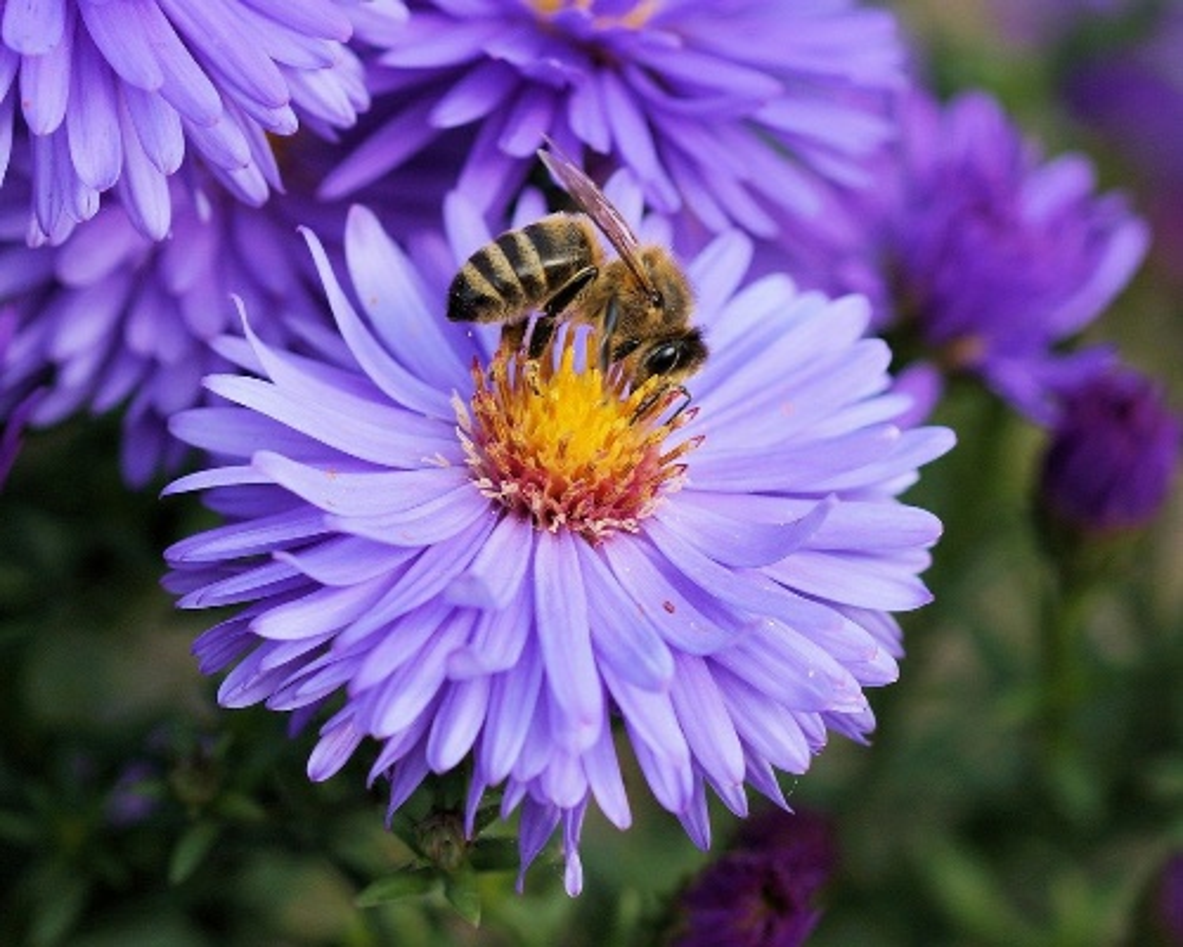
Query: To pick up the flower disc florets at (571, 439), how wide is it across?
Result: 0.012 m
Query: How far away does the purple petal at (852, 581) sit from the point where this was shot?
A) 0.130 m
B) 0.241 m
Result: A) 0.130 m
Query: How far does the camera sit from the flower disc florets at (571, 439)?
A) 0.138 m
B) 0.219 m
C) 0.087 m
Result: A) 0.138 m
Query: Length of the honey bee at (585, 285)?
Result: 0.012 m
Query: From the honey bee at (585, 285), how far is the background flower at (980, 247)?
A) 0.040 m
B) 0.083 m
C) 0.175 m
D) 0.019 m
Result: A) 0.040 m
Query: Any idea how far the purple petal at (852, 581) is from the flower disc florets at (571, 439)?
Result: 0.017 m
